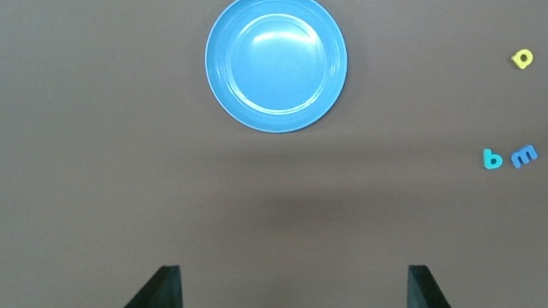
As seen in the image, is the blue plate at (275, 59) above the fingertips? Yes.
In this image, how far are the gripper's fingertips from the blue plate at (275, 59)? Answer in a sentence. It's 422 mm.
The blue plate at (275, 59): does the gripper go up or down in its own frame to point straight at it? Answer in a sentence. The gripper should go up.
